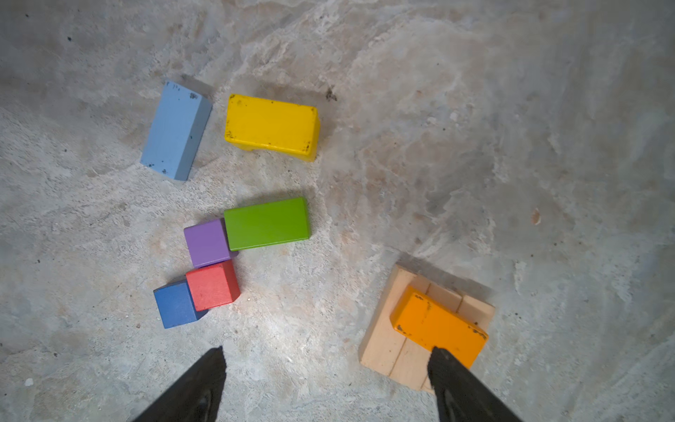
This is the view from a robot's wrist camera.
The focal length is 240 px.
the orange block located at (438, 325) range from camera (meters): 0.159
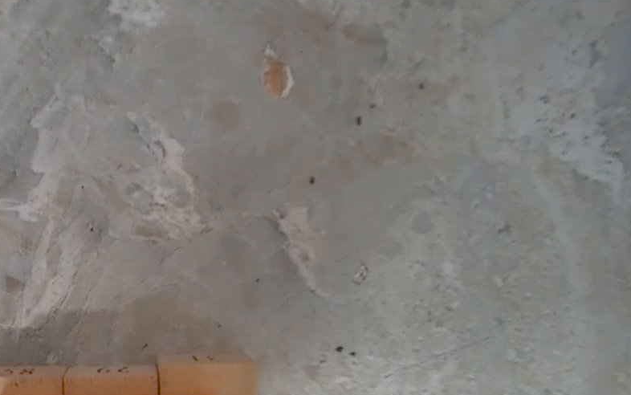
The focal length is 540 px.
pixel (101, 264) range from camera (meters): 0.140
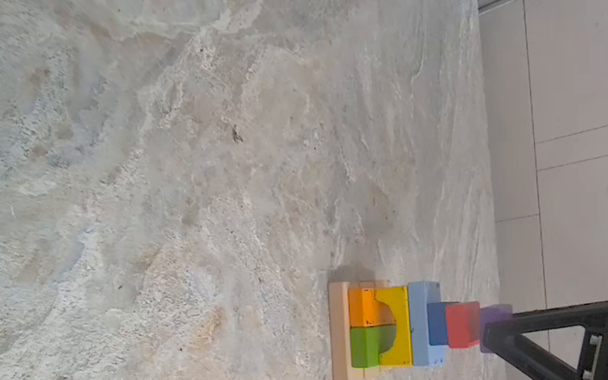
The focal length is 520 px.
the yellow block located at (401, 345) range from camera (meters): 0.387
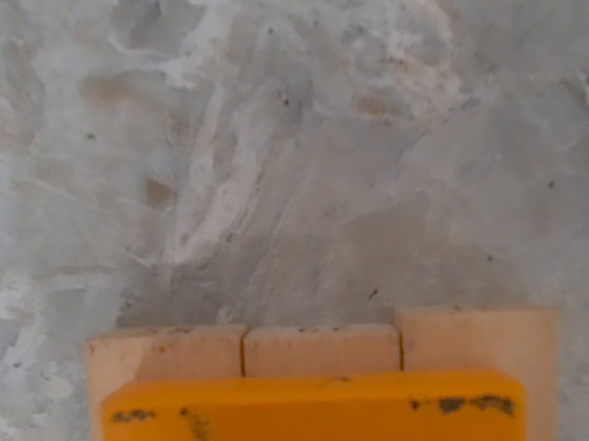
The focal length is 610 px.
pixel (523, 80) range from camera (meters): 0.109
